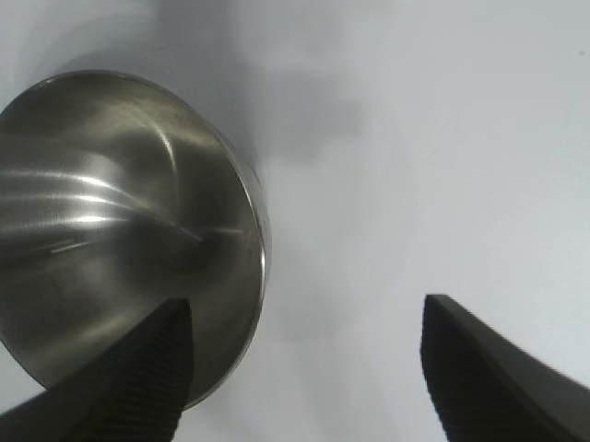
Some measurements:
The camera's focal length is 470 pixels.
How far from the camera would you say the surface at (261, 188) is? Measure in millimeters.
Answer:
331 millimeters.
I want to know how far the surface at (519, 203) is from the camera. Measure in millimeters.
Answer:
302 millimeters.
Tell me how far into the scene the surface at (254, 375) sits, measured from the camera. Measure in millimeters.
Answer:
347 millimeters.
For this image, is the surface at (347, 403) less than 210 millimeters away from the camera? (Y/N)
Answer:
N.
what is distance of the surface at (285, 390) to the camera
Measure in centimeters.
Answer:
34.3 centimeters.
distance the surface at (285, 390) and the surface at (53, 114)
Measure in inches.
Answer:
9.3 inches.
